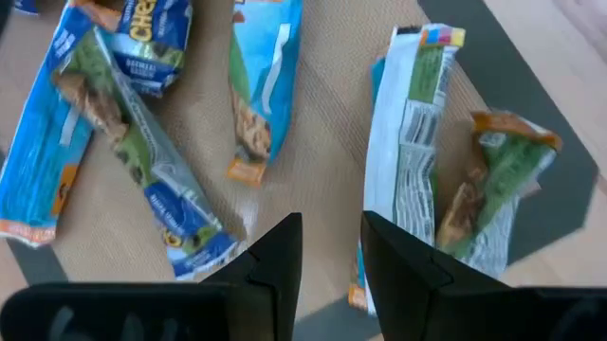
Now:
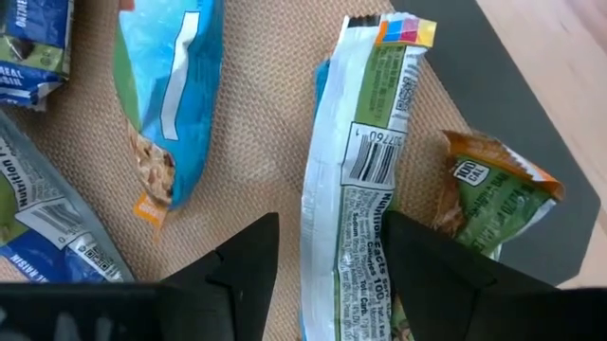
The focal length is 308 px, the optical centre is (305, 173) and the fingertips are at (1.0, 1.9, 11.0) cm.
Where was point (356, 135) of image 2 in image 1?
[409, 108]
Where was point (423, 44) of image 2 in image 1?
[456, 45]
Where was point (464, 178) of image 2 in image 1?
[487, 142]
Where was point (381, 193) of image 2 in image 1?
[428, 154]
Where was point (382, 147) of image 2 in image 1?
[429, 117]
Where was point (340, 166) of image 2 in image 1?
[398, 130]
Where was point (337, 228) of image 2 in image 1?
[395, 179]
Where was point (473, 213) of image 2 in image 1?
[495, 166]
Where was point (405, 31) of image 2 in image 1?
[441, 36]
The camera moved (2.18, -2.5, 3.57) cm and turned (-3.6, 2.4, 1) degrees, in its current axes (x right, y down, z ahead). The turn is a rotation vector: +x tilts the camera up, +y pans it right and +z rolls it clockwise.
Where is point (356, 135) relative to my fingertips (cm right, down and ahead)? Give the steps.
Same point in image 1: (409, 108)
Lens distortion: small
With the camera's turn undone = (409, 108) rotated by (3.6, -2.4, -1) degrees = (395, 87)
Parallax in y = 87 - 135 = -48 px
Pixels from centre = 87 - 173 = -86 px
Depth = (focal length · move down - pixels from centre · move ahead) / parallax = (308 · (-2.5) - (-86) · 3.57) / (-48) = (-770 - (-307.02)) / (-48) = -462.98 / (-48) = 9.6 cm
Right of the camera = (x - centre x) · depth / focal length = (356 - 305) · 9.6 / 308 = 1.6 cm
Down from the camera = (y - centre y) · depth / focal length = (135 - 173) · 9.6 / 308 = -1.2 cm
From the fingertips = (right, down, depth) - fingertips = (1.6, -1.2, 9.6) - (1.0, 1.9, 11.0) = (0.6, -3.1, -1.4) cm
Would closing now pinch that exact spot? no
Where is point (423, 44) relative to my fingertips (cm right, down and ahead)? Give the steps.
Same point in image 1: (456, 45)
Lens distortion: small
With the camera's turn undone = (456, 45) rotated by (3.6, -2.4, -1) degrees = (442, 22)
Parallax in y = 22 - 44 = -22 px
Pixels from centre = 22 - 173 = -151 px
Depth = (focal length · move down - pixels from centre · move ahead) / parallax = (308 · (-2.5) - (-151) · 3.57) / (-22) = (-770 - (-539.07)) / (-22) = -230.93 / (-22) = 10.5 cm
Right of the camera = (x - centre x) · depth / focal length = (423 - 305) · 10.5 / 308 = 4.0 cm
Down from the camera = (y - centre y) · depth / focal length = (44 - 173) · 10.5 / 308 = -4.4 cm
From the fingertips = (right, down, depth) - fingertips = (4.0, -4.4, 10.5) - (1.0, 1.9, 11.0) = (3.0, -6.3, -0.5) cm
Would closing now pinch that exact spot? no
